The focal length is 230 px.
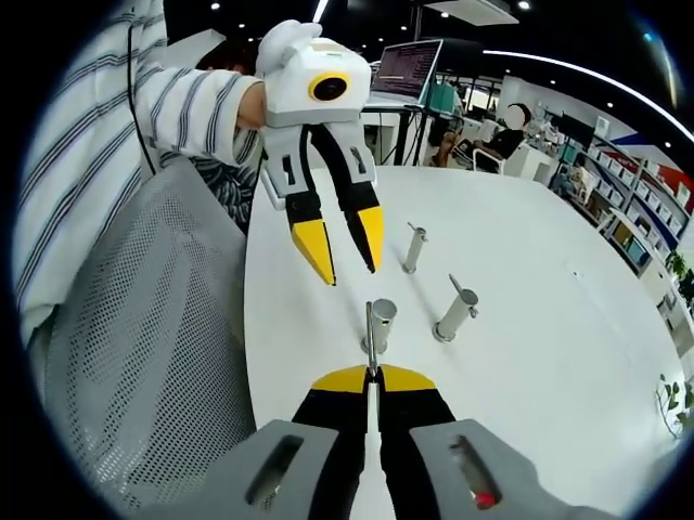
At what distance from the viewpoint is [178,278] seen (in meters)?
0.178

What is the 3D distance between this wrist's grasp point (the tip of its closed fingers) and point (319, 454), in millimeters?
84

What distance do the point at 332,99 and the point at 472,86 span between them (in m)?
6.314

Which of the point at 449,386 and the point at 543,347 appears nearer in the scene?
the point at 449,386

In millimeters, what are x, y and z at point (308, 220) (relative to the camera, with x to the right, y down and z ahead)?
(-37, -29, 149)

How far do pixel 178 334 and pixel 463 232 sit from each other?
0.433m

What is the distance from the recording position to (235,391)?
0.611ft

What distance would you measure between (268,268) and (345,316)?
119mm

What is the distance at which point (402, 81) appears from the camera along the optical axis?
1.804 feet

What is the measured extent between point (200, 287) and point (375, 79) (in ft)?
2.980

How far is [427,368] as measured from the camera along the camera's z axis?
198 millimetres

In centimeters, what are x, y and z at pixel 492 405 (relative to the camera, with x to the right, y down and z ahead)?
(12.7, 13.9, 16.7)

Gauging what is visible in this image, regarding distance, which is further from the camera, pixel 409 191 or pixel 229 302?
pixel 409 191

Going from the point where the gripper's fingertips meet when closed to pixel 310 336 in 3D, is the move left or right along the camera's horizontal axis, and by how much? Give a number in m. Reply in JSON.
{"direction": "left", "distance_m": 0.056}

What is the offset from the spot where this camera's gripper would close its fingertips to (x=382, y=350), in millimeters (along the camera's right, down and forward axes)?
(14, 19, 79)

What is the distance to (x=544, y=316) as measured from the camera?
250 millimetres

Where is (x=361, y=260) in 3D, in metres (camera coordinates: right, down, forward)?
(-0.002, -0.005, 0.298)

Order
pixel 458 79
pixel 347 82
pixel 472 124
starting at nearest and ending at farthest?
pixel 347 82, pixel 472 124, pixel 458 79

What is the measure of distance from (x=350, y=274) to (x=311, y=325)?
0.084m

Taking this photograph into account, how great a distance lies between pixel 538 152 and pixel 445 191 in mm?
3312

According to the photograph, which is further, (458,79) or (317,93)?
(458,79)

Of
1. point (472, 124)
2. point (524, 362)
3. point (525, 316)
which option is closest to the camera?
point (524, 362)

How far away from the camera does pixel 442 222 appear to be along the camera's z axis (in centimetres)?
39.2

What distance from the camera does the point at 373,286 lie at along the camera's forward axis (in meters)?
0.269

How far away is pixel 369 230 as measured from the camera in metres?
0.167

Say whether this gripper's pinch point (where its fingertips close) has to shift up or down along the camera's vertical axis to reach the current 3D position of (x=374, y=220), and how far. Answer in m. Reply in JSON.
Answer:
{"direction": "up", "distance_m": 0.094}

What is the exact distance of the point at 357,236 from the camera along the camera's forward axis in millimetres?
174
